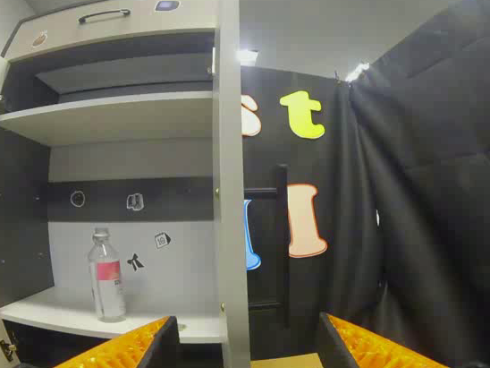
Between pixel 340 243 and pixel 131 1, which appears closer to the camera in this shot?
pixel 131 1

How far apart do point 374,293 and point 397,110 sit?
2.787 feet

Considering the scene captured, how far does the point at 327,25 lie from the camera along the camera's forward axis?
1587 millimetres

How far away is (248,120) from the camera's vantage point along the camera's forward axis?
3.663 ft

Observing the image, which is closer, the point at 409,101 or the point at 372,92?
the point at 409,101

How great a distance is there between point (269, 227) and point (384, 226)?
1.591 feet

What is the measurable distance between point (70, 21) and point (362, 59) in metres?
1.514

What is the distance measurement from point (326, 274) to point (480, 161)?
74.5 centimetres

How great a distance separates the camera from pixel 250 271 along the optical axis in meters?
0.914

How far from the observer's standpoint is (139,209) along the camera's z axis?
71.7 centimetres

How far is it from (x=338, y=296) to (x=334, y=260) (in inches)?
6.66

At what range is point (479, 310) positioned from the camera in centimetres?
54.6

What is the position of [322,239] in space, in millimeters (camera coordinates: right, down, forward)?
(305, 246, 1070)

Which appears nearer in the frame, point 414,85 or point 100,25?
point 100,25

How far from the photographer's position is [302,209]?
1076mm

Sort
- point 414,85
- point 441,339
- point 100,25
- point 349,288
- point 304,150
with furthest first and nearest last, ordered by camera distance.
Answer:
1. point 304,150
2. point 349,288
3. point 414,85
4. point 441,339
5. point 100,25

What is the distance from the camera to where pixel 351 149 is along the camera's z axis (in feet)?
4.002

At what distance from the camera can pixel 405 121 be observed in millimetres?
928

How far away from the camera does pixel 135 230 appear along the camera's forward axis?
71.0 cm

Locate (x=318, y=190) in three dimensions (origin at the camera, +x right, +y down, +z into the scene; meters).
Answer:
(0.300, 0.027, 1.130)

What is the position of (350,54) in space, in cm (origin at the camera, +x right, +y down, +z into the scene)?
(64.2, -92.1, 151.3)

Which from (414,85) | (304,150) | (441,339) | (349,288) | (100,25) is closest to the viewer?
(100,25)

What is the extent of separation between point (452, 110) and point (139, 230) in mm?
1020
